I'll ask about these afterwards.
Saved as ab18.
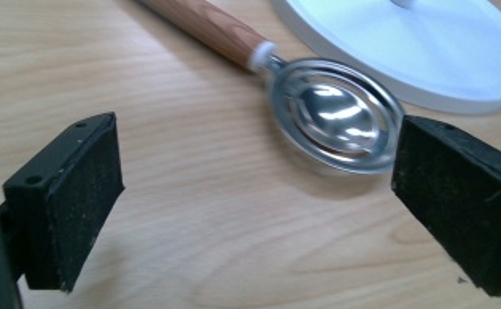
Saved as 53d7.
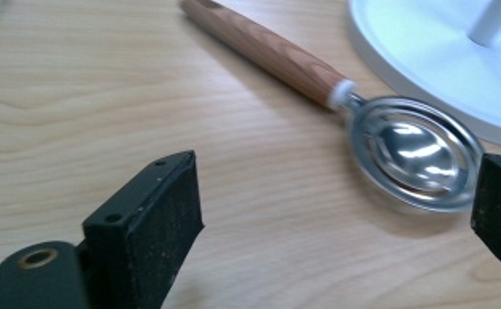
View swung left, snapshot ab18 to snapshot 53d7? yes
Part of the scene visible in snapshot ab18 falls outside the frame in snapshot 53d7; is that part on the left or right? right
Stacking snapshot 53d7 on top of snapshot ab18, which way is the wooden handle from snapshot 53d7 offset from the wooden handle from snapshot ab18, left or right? right
